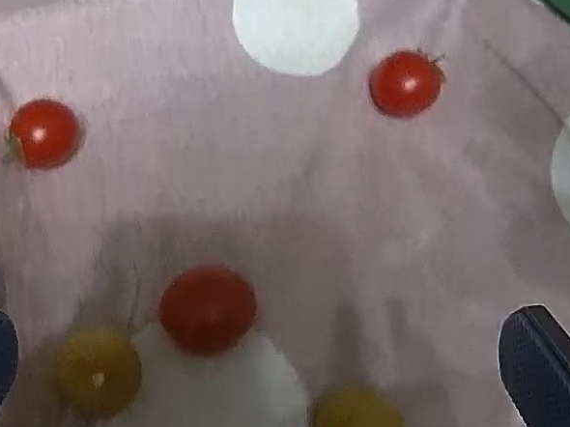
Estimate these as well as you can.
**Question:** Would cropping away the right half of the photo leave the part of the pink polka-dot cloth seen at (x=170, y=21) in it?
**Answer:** yes

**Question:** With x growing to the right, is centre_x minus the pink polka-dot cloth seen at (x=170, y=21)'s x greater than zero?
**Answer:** yes

